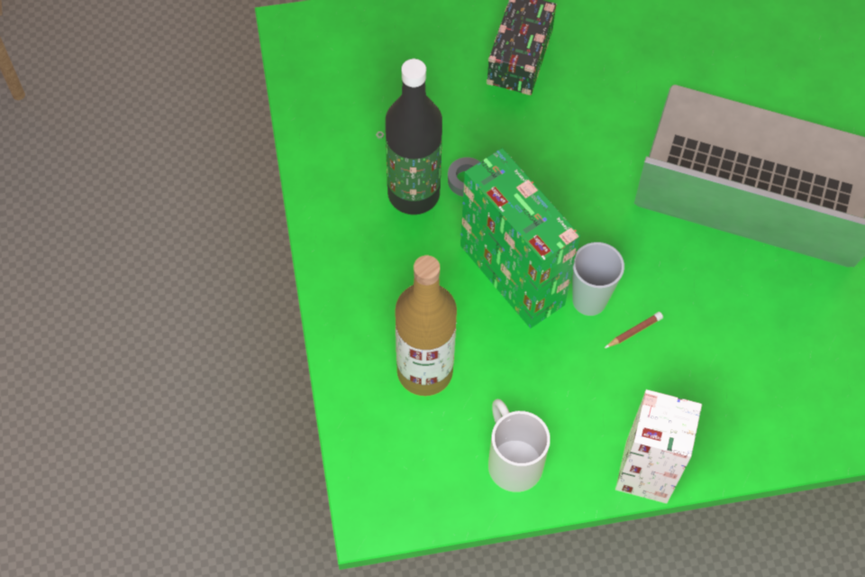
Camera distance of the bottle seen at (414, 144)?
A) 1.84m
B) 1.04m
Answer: A)
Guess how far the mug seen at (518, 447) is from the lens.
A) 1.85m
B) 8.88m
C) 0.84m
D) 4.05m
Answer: A)
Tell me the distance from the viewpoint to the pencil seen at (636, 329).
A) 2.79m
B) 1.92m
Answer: B)
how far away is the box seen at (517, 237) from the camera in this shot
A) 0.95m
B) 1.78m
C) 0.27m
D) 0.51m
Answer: B)
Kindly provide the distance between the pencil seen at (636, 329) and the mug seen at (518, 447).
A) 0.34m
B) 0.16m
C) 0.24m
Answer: C)
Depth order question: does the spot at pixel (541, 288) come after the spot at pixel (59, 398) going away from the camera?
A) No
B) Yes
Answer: A)
